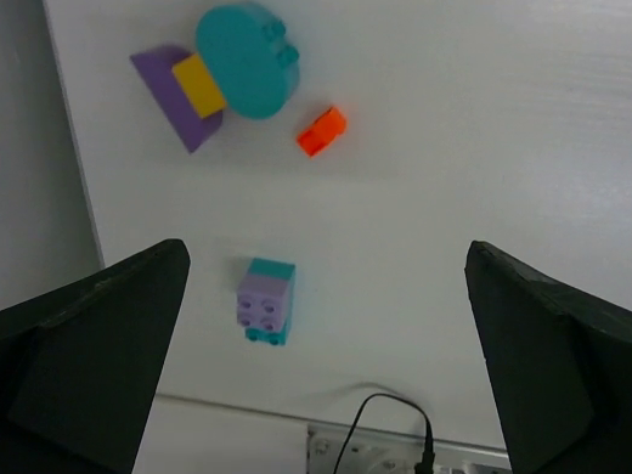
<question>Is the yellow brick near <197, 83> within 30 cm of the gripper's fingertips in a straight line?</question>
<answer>yes</answer>
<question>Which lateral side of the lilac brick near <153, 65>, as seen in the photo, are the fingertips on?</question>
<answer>right</answer>
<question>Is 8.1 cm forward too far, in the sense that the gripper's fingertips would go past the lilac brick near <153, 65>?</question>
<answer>no</answer>
